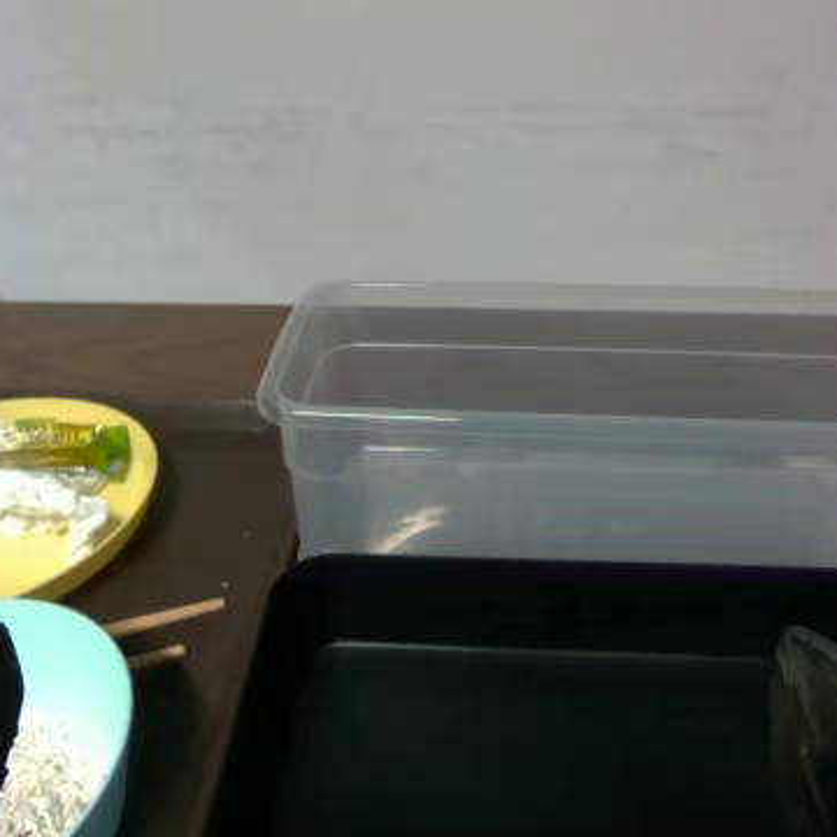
Sideways, where's the wooden chopstick seen at (189, 612) compared to the fingertips?
A: left by 3in
B: right by 3in
=> A
what correction lines the end effector up with the black tray seen at (489, 696)? horizontal and vertical
A: right by 2in, then down by 6in
B: right by 2in, then up by 6in
C: left by 2in, then up by 6in
D: left by 2in, then down by 6in
=> A
What's the approach-axis offset to the wooden chopstick seen at (189, 612) from the fingertips?
A: 5in
B: 7in
=> B
